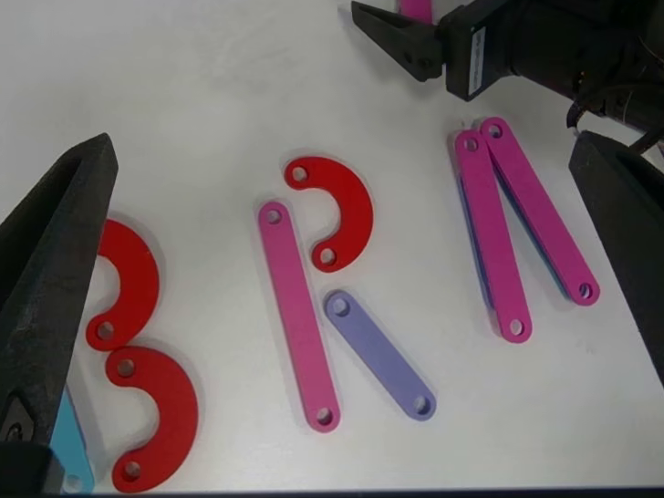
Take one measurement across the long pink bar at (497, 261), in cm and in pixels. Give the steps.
Real size ≈ 13.1 cm
Edges: (465, 132), (517, 342)
Size in pixels = √((517 − 465)² + (342 − 132)²) = 216 px
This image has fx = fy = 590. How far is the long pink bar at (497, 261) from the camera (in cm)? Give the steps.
Depth = focal length × real size ÷ size in pixels = 590 × 13.1 ÷ 216 = 35.8 cm
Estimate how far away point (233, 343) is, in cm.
32.2
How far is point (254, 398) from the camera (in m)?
0.318
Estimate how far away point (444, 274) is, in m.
0.354
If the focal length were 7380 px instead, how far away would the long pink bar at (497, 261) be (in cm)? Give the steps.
Depth = focal length × real size ÷ size in pixels = 7380 × 13.1 ÷ 216 = 447.6 cm
